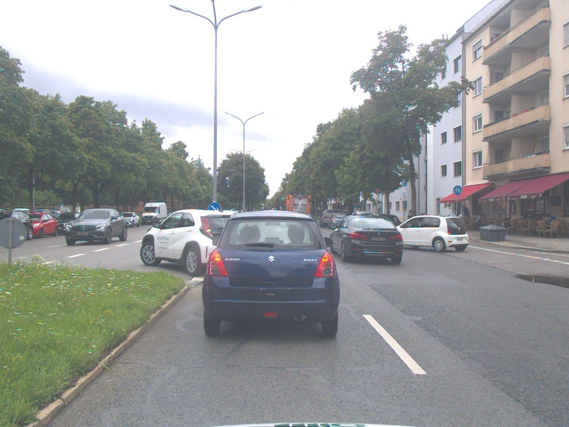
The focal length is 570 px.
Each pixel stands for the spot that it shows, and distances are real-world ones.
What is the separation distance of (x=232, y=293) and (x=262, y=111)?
165 ft

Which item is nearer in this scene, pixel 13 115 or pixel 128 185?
pixel 13 115

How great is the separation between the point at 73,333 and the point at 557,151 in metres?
32.8

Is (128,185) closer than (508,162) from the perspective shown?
No

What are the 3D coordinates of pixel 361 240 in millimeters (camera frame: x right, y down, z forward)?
(2265, 746, 16848)

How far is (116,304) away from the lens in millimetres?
7330

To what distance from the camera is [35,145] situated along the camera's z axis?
39.1m

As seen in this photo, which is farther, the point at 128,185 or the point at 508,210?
the point at 128,185

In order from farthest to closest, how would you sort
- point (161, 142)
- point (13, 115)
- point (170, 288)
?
1. point (161, 142)
2. point (13, 115)
3. point (170, 288)

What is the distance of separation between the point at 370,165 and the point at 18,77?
23.0 m

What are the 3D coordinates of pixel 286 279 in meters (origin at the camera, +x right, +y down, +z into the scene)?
(0.02, 0.73, 6.68)

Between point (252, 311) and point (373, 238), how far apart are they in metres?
10.5

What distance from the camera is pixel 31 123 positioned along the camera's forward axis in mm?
33135

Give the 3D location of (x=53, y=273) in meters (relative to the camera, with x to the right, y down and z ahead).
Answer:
(-4.07, 1.00, 10.18)

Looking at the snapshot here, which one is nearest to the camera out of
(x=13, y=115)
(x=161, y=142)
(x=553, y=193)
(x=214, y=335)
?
(x=214, y=335)

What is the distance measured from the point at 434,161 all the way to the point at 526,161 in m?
20.3

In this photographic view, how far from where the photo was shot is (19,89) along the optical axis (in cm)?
3147

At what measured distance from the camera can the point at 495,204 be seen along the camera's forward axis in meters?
42.4

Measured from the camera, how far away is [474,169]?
45720mm

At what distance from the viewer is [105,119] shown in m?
51.2

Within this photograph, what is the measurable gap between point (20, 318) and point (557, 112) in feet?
108

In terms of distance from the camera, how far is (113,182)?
57.7 meters

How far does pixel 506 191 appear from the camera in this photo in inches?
1394
